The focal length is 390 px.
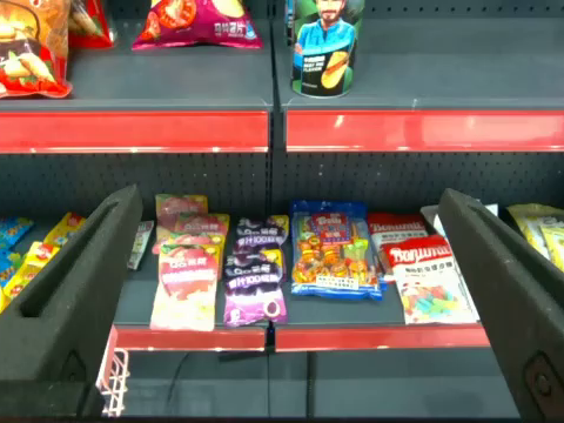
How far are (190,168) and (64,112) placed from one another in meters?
0.414

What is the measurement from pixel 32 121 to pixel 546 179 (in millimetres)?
954

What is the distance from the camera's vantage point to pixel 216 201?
844 mm

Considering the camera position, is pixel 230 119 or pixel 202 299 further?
pixel 202 299

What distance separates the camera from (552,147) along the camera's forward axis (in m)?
0.391

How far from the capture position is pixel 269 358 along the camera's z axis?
3.356 ft

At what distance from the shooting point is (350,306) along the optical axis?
2.260 ft

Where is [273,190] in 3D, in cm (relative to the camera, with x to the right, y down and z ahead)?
(-1.9, -4.4, 82.9)

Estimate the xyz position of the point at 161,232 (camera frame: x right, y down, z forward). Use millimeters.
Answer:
(-255, 44, 796)

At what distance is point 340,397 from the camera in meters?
0.963

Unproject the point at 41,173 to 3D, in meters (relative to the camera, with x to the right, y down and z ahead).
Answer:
(-0.496, -0.079, 0.763)

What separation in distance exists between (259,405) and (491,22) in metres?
0.930

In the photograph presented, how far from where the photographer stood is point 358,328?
66.4cm

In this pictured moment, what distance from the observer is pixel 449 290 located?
27.63 inches

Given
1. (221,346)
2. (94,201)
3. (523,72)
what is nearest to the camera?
(523,72)

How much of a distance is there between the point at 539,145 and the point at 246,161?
504 mm

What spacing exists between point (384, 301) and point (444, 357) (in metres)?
0.489

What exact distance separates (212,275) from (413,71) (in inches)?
18.48

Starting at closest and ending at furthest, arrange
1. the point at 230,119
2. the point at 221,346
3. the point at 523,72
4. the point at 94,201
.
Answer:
the point at 230,119 < the point at 523,72 < the point at 221,346 < the point at 94,201

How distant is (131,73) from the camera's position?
423 mm

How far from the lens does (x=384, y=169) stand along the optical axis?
804mm

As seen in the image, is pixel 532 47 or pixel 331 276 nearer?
pixel 532 47

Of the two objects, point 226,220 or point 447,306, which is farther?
point 226,220
